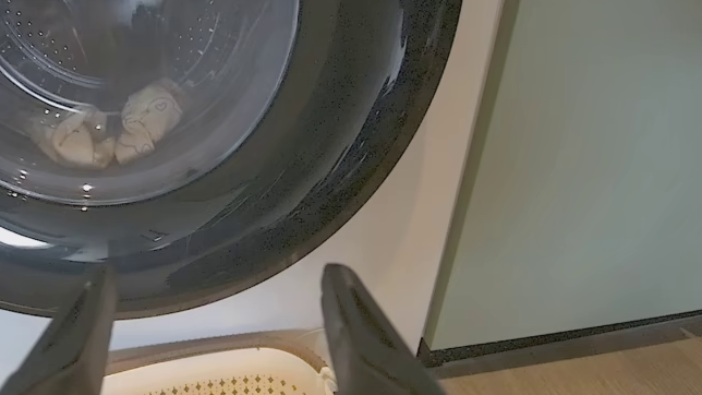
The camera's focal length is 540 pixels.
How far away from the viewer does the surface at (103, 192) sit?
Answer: 39.7 centimeters.
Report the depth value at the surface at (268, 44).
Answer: 36.7 centimeters.
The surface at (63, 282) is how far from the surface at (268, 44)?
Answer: 24.6 centimeters.
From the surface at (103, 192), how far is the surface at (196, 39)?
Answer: 14.1 centimeters.
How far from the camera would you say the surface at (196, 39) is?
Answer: 37.1 centimeters.
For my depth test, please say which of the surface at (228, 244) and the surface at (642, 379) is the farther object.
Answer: The surface at (642, 379).
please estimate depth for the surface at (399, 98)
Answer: 38.1 centimeters.
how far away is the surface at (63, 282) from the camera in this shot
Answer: 39.5 centimeters.
